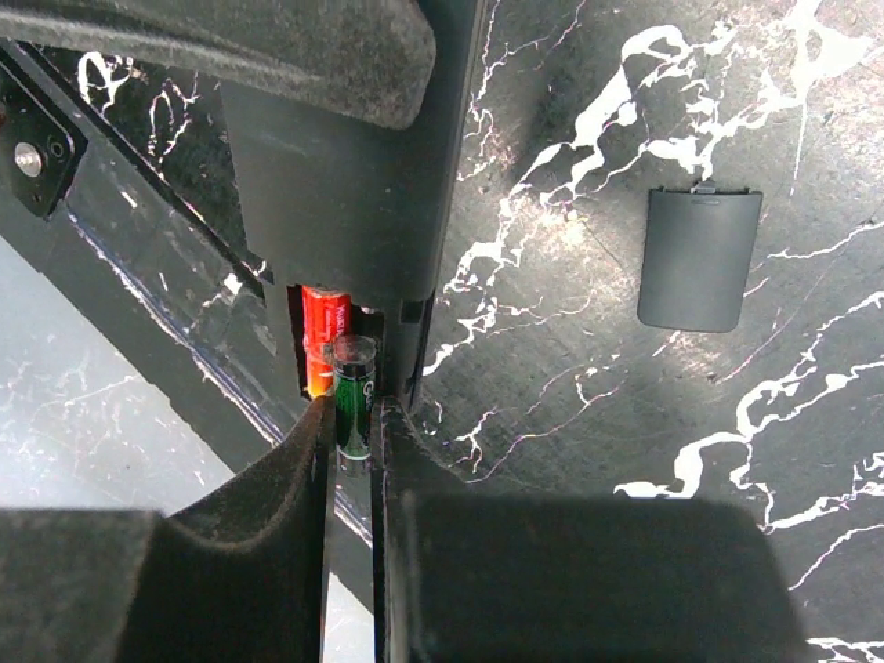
Distance from the claw tips to the red battery is estimated at 0.037 m.
